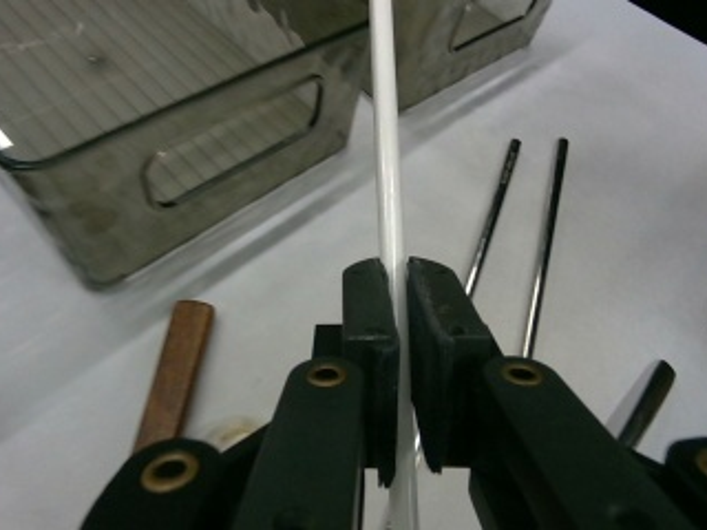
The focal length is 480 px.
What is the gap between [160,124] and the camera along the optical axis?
5.95 inches

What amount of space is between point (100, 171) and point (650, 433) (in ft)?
0.77

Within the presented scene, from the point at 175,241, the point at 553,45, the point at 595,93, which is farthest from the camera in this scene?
the point at 553,45

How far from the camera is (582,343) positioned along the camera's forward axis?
22.1cm

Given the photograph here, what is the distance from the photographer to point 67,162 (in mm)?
136

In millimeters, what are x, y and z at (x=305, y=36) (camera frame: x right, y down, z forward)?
(-24, -115, 240)

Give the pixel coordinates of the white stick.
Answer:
(389, 166)

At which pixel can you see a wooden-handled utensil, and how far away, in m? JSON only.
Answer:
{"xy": [175, 367], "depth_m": 0.175}

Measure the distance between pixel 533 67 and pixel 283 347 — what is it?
0.27 metres

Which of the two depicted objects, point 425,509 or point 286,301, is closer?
point 425,509

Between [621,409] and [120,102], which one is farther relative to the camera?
[120,102]

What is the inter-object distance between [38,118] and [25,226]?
0.07 m

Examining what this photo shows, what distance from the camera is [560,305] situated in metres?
0.23

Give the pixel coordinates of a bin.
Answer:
(175, 144)

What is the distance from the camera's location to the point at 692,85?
350 mm

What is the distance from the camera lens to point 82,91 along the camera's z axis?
0.25m

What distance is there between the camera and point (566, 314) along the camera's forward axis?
0.23 meters

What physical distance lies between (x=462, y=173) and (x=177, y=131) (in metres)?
0.16

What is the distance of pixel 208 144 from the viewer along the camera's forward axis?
9.59 inches

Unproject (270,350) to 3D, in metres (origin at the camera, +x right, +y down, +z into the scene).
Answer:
(-0.034, 0.035, 0.195)
